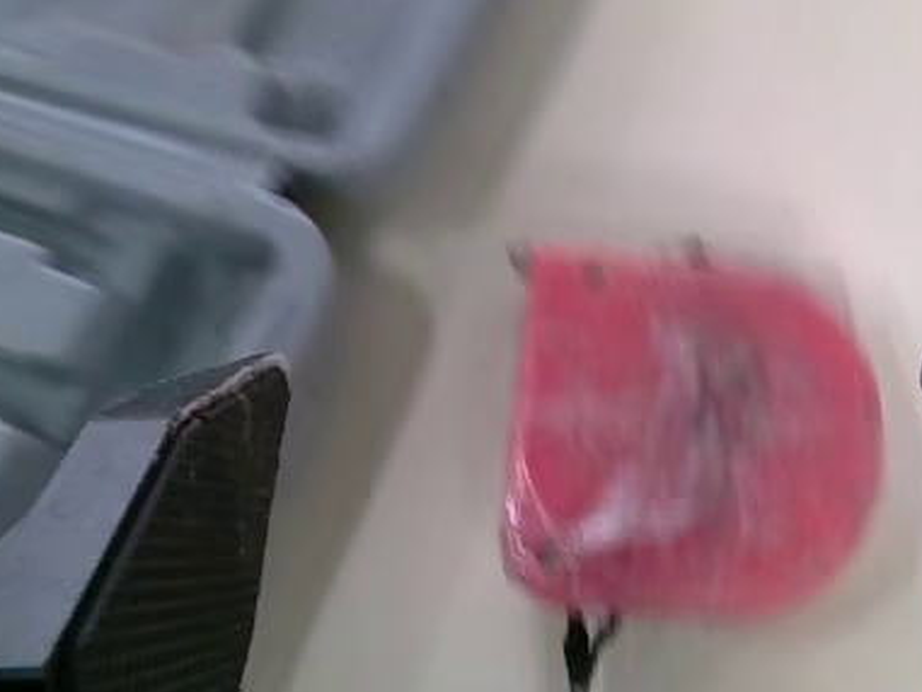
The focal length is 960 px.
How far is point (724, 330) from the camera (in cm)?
15.2
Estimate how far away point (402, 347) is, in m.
0.170
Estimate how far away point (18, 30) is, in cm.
21.0
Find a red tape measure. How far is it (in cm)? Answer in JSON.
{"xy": [707, 436], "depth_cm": 14.6}
